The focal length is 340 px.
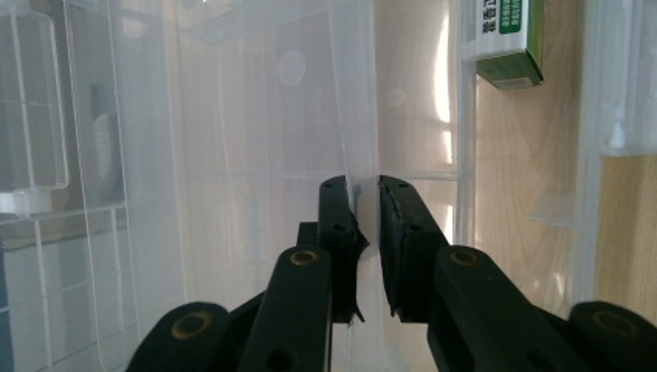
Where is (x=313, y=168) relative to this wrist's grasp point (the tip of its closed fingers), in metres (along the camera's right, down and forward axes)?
(-0.019, -0.016, 0.077)

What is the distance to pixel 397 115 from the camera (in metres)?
0.28

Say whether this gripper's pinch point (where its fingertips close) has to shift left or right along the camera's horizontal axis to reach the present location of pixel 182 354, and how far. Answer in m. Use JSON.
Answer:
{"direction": "left", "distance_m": 0.033}

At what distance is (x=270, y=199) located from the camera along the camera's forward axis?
0.690ft

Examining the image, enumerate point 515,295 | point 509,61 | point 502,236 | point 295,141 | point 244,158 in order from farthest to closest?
point 502,236 → point 244,158 → point 295,141 → point 509,61 → point 515,295

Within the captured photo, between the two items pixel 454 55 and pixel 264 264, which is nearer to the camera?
pixel 264 264

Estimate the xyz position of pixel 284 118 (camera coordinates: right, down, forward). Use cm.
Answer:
(-2.5, -3.8, 19.6)

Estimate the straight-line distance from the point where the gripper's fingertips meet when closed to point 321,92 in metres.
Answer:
0.09

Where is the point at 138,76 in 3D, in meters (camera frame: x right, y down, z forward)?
(-0.142, -0.081, 0.251)

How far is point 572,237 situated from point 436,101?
0.427ft

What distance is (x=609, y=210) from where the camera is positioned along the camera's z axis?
202 mm

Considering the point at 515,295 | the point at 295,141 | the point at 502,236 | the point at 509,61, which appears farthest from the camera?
the point at 502,236

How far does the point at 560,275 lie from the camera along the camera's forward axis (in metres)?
0.22

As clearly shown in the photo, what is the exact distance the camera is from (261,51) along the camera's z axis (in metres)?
0.20

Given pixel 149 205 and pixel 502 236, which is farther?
pixel 149 205

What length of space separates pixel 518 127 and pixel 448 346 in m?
0.20

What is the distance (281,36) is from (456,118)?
0.457ft

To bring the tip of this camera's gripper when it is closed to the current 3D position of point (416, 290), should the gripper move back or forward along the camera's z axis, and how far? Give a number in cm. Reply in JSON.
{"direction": "back", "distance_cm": 3.3}

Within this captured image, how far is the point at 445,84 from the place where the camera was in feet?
0.82

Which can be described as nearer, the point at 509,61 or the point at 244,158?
the point at 509,61

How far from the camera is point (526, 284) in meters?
0.23

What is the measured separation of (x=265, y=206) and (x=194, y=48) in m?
0.12

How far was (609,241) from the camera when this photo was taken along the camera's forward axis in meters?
0.20

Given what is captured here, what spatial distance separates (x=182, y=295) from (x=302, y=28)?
0.710 ft

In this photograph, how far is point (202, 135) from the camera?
9.17 inches

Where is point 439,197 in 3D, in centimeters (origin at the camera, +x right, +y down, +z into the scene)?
(8.7, 1.0, 26.1)

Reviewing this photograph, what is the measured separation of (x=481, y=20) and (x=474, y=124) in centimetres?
10.5
